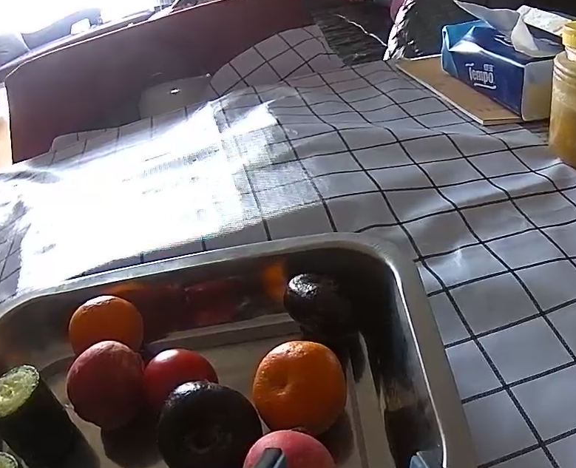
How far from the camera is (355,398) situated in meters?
0.241

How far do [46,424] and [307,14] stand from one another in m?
0.693

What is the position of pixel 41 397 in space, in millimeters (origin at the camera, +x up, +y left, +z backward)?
(-72, 120, -236)

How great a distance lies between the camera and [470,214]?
0.344 metres

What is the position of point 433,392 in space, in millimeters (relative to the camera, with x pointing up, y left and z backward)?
(-60, -55, -198)

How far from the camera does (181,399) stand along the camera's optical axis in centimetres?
21.6

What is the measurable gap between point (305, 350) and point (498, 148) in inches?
10.81

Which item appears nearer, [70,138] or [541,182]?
[541,182]

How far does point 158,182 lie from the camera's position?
17.22 inches

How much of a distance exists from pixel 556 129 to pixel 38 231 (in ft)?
1.358

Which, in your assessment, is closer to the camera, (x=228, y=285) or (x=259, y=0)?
(x=228, y=285)

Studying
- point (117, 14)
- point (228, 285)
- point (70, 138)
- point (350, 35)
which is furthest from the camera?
point (117, 14)

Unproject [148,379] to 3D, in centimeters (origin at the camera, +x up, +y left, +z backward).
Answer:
(-6.5, 6.6, -24.3)

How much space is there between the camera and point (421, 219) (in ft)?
1.130

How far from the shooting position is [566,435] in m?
0.202

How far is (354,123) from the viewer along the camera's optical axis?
48.1 centimetres

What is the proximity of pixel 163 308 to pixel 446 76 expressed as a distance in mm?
422

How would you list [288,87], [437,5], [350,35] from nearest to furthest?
[288,87]
[437,5]
[350,35]

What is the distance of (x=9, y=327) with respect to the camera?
0.971 feet

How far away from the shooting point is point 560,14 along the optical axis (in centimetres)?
59.3

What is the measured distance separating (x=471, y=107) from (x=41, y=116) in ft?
1.961

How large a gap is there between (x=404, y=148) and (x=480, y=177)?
67 millimetres

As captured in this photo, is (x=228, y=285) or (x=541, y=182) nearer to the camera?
(x=228, y=285)
